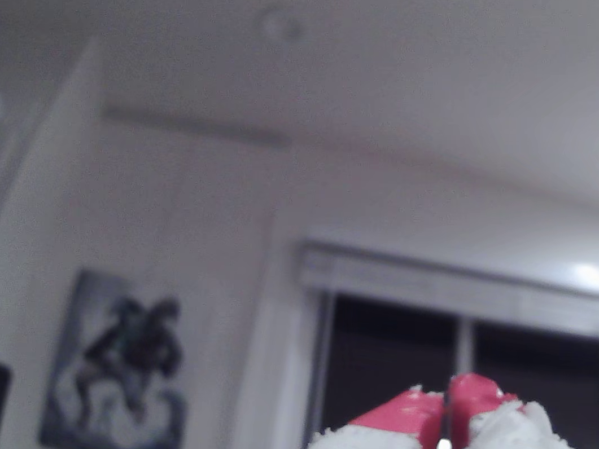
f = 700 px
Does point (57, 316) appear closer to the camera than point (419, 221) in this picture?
Yes
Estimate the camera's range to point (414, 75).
4.1 feet
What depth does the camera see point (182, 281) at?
3.9 feet
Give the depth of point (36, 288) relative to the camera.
3.8 feet
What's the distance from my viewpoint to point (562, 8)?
3.5 feet
